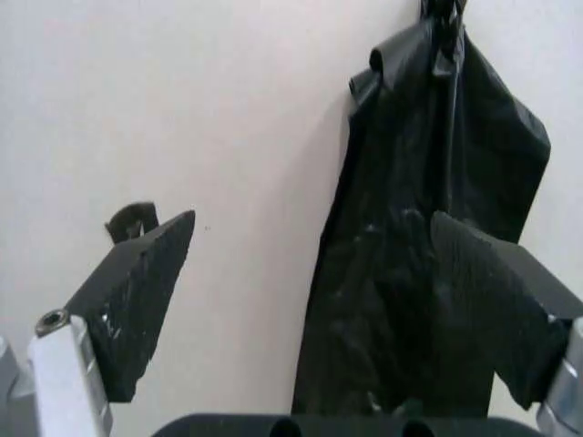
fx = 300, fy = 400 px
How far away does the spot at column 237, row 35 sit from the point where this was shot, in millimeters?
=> Looks like 395 millimeters.
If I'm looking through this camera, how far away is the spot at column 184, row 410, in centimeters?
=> Roughly 42.7 centimeters from the viewpoint.
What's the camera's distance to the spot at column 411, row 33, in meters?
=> Approximately 0.352 meters.
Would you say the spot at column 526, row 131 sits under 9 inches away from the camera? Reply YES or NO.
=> NO
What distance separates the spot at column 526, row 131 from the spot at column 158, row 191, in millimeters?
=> Straight line: 500 millimeters.
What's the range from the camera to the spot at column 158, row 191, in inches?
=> Looks like 15.7 inches.
